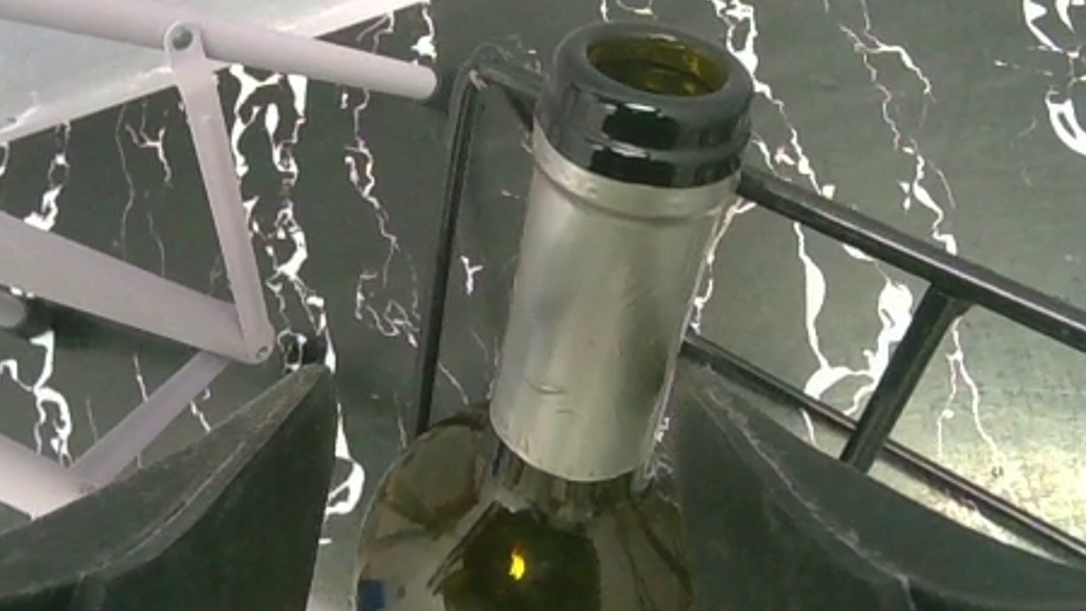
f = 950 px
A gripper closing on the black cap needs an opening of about 0.026 meters.
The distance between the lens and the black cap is 0.114 meters.
